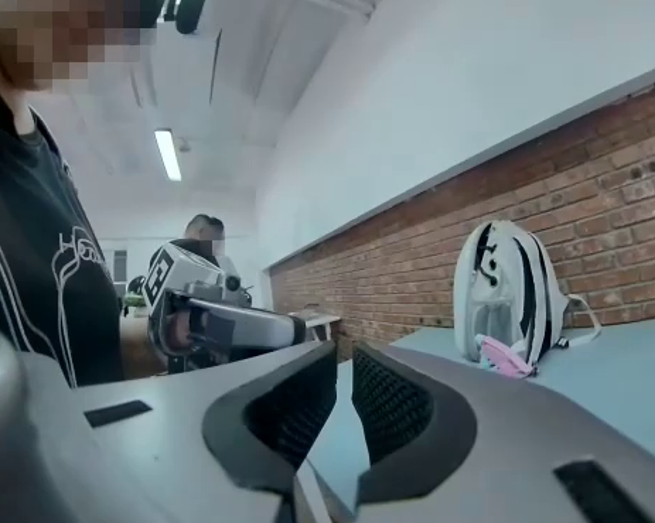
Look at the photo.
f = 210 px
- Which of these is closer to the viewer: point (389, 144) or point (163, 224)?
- It's point (389, 144).
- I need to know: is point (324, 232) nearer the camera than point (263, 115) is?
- Yes.
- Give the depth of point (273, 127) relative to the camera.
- Close to 245 cm.
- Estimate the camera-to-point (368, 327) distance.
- It's about 145 cm away.
